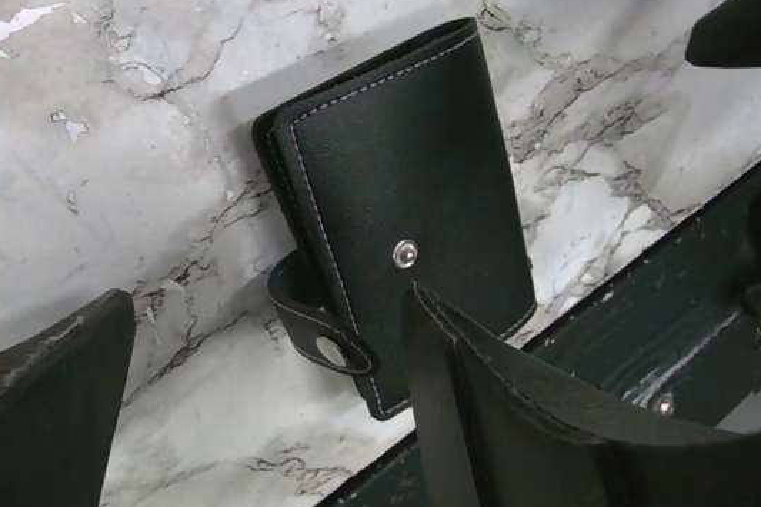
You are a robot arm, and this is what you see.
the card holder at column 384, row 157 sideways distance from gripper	3.1 centimeters right
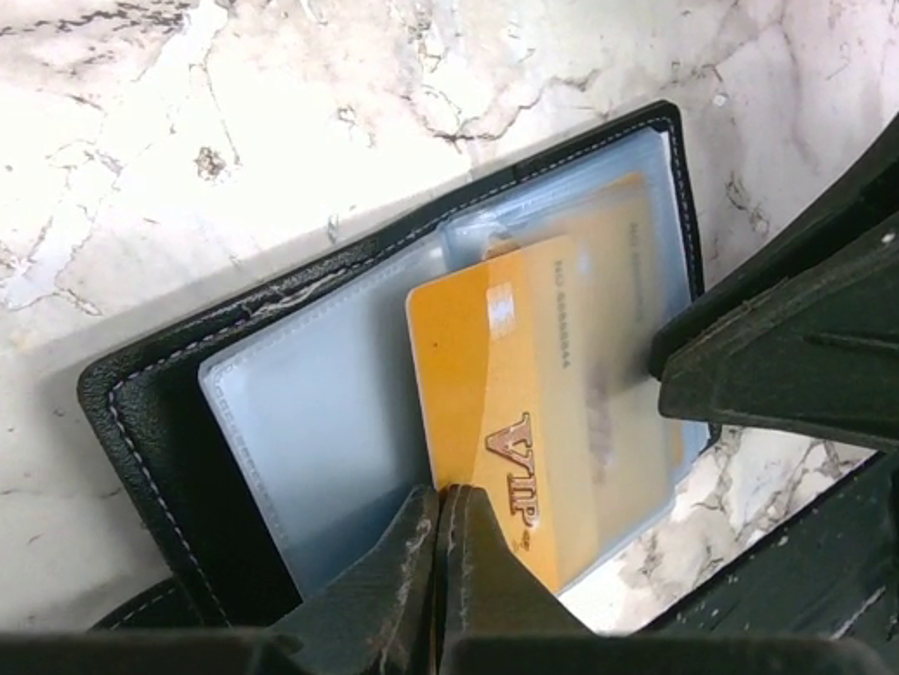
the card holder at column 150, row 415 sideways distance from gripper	4.7 centimeters left
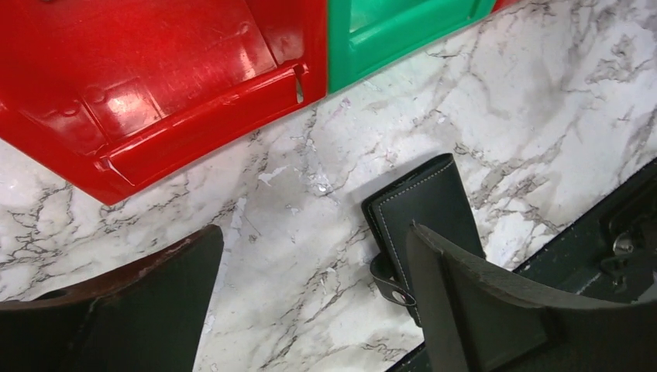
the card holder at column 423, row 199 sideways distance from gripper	6.8 centimeters right
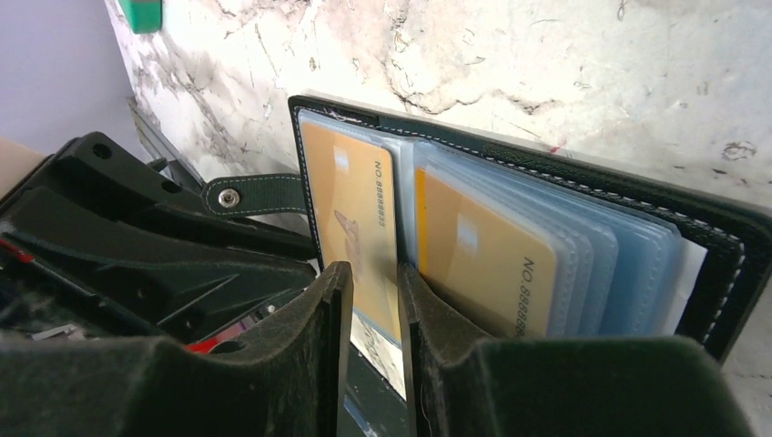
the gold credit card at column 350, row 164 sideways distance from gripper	0.8 centimeters left
